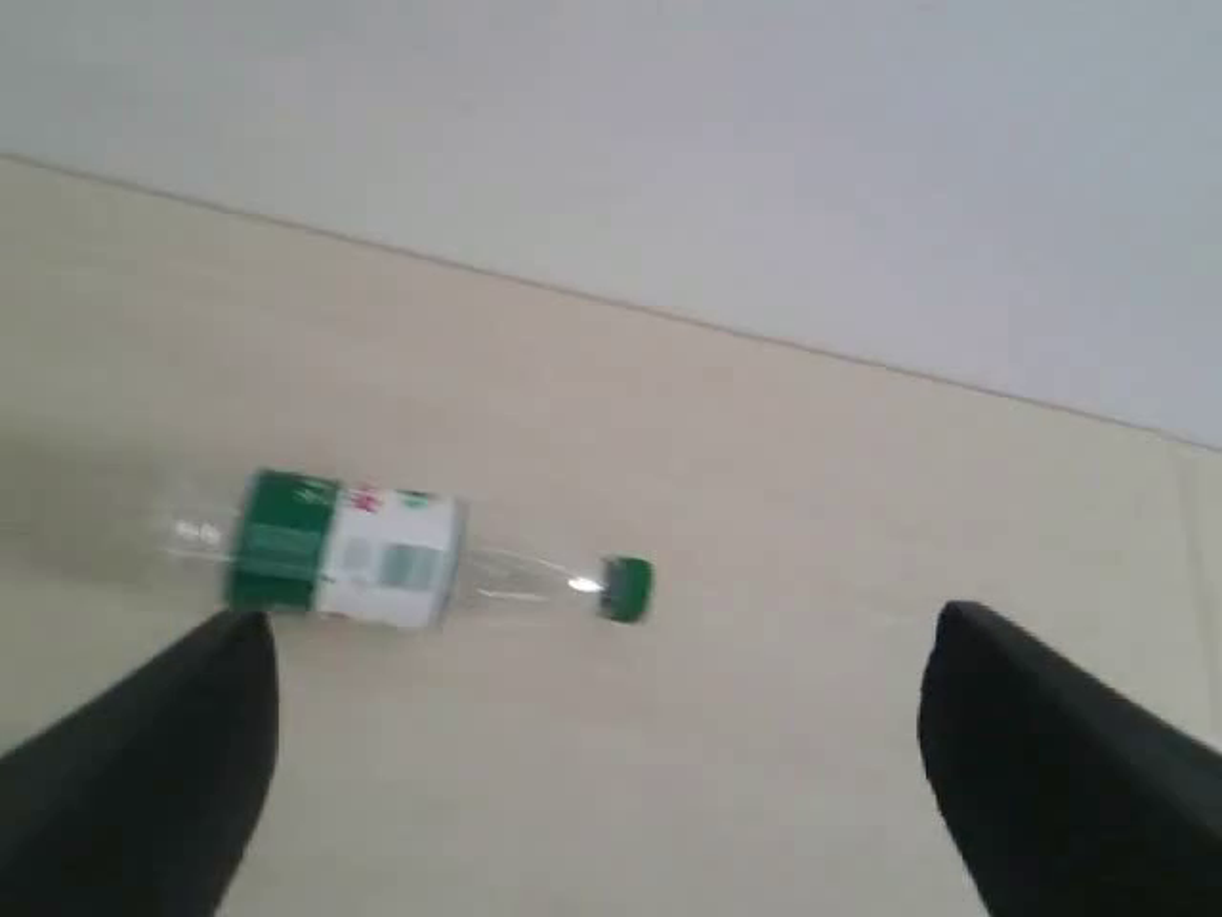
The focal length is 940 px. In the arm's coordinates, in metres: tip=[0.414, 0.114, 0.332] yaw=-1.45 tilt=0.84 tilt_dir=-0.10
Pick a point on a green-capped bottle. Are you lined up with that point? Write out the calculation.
Green-capped bottle: at (361, 554)
Where the gripper would land if lowered straight down: (399, 818)
Gap right in the picture ≈ -0.031 m
Gap up in the picture ≈ 0.099 m
Picture right, in the arm's axes = (cos(yaw), sin(yaw)) = (cos(-1.45), sin(-1.45)) = (0.121, -0.993)
Picture up, in the arm's axes = (-sin(yaw), cos(yaw)) = (0.993, 0.121)
Move = gap right * picture right + gap up * picture up = -0.031 * (0.121, -0.993) + 0.099 * (0.993, 0.121) = (0.095, 0.043) m
Goal = tip + move = (0.414, 0.114) + (0.095, 0.043) = (0.509, 0.157) m
Distance to move = sqrt(0.095^2 + 0.043^2) = 0.104 m
Lined up (within 0.02 m)? 0.104 >= 0.02, so no
